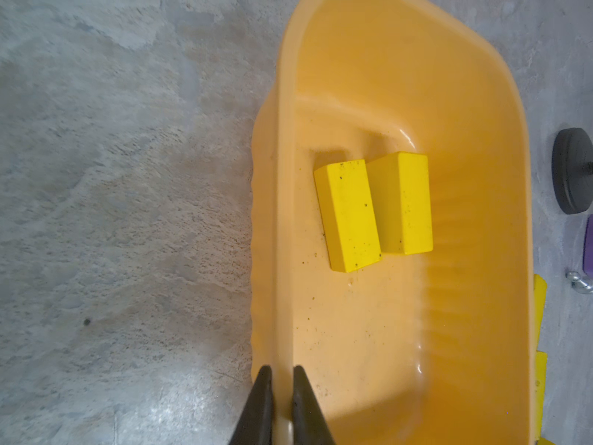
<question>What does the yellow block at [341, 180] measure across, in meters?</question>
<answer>Looks like 0.034 m.</answer>
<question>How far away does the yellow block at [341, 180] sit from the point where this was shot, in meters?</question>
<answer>The camera is 0.151 m from the yellow block at [341, 180].</answer>
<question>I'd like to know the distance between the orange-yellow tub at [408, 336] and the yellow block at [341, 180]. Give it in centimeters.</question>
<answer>Around 13.2 cm.</answer>
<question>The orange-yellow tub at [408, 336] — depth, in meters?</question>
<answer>Maybe 0.197 m.</answer>
